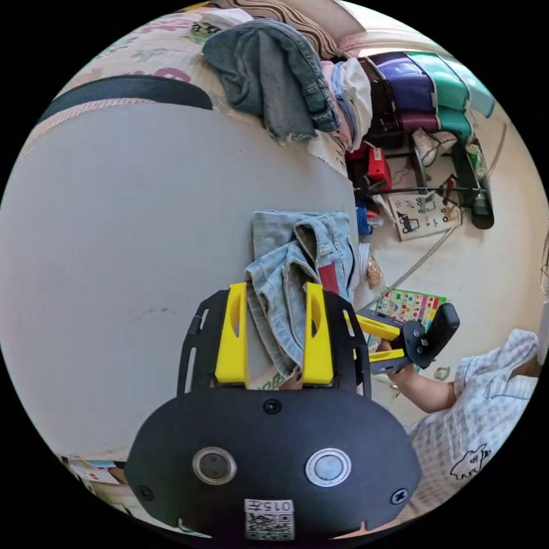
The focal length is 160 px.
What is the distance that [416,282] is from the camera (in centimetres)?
127.6

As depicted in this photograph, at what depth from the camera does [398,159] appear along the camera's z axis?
1.081 m

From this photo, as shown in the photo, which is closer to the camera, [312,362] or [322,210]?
[312,362]

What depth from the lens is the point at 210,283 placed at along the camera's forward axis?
201mm

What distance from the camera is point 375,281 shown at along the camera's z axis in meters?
1.221

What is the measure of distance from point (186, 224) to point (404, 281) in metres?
1.859

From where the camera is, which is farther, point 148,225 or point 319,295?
point 148,225

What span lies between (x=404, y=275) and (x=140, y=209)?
1893 mm

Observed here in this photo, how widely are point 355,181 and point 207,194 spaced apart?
1425mm

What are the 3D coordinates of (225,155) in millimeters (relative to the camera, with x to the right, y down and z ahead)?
(-77, -185, 190)

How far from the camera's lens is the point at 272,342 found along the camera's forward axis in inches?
10.08

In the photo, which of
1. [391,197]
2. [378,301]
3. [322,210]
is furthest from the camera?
[378,301]

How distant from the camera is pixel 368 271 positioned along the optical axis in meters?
1.270

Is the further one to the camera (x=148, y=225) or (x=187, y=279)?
(x=187, y=279)

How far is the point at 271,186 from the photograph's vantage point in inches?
10.25

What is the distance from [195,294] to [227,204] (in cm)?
12.9

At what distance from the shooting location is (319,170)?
0.384 m

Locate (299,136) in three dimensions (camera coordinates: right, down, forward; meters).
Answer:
(0.054, -0.345, 0.292)

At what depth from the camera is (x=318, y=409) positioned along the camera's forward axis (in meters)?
0.044

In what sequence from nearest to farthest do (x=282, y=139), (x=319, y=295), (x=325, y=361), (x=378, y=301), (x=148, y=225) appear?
1. (x=325, y=361)
2. (x=319, y=295)
3. (x=148, y=225)
4. (x=282, y=139)
5. (x=378, y=301)

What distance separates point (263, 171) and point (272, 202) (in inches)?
2.29

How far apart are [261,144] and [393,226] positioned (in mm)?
1589

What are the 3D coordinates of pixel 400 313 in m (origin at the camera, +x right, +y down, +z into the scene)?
(1.346, 0.370, 1.426)
